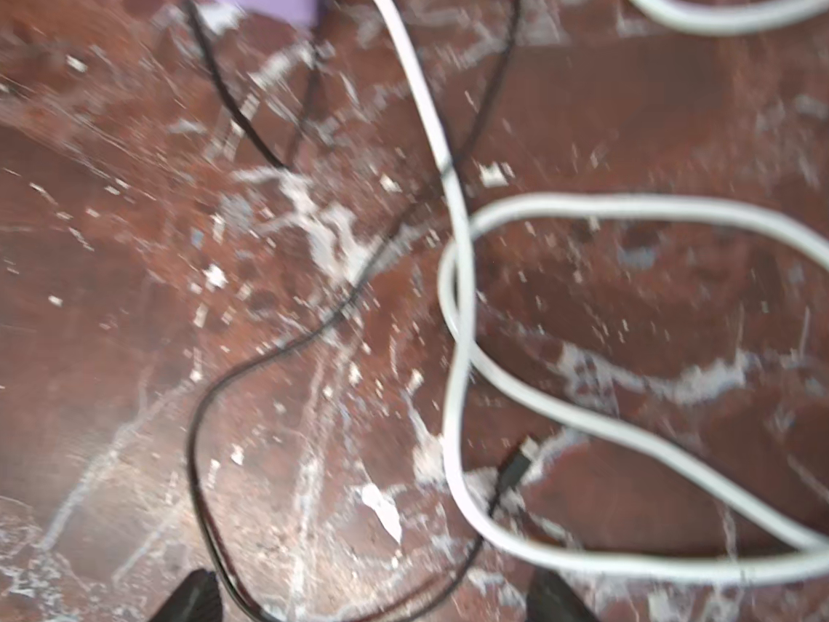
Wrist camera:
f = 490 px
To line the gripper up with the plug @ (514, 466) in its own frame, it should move 6.5 centimeters to the right and 7.2 centimeters down.
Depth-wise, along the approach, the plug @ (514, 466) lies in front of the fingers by 11.0 centimeters.
